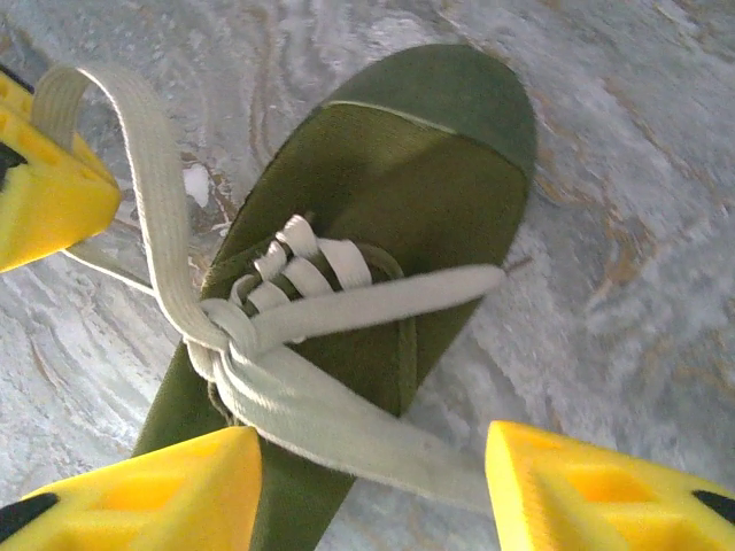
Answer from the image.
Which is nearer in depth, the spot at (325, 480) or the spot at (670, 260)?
The spot at (325, 480).

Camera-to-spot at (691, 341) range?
About 0.185 meters.

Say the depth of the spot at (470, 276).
About 0.157 meters.

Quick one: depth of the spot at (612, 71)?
About 0.202 meters.

